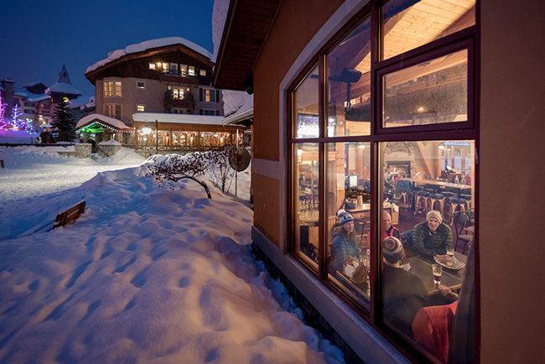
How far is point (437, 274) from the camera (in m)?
3.945
